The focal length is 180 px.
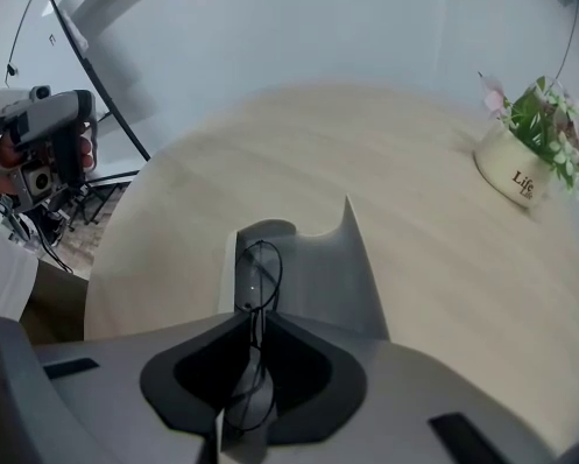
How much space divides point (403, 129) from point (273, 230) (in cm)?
28.0

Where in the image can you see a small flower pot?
[519, 170]

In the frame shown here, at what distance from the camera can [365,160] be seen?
8.25 inches

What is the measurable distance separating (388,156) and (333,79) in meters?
0.46

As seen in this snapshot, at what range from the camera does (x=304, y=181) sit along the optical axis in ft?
0.66

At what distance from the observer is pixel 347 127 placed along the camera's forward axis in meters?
0.26

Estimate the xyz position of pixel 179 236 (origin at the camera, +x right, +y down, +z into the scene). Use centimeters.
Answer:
(-12.2, 0.5, 17.3)

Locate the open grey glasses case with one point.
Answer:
[327, 271]

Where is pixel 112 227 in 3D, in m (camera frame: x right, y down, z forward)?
(-0.264, -0.003, 0.185)

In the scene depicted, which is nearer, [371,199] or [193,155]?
[371,199]

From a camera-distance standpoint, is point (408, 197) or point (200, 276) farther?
point (408, 197)

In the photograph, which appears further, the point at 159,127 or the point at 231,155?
the point at 159,127

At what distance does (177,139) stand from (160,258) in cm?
30.3

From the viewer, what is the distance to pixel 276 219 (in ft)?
0.56

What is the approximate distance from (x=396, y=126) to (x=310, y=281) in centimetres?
29.9

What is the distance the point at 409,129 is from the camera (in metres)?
0.25

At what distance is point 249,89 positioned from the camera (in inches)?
28.15

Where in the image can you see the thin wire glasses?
(263,262)

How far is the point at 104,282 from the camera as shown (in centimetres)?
14.2

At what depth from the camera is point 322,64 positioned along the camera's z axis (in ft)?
1.97
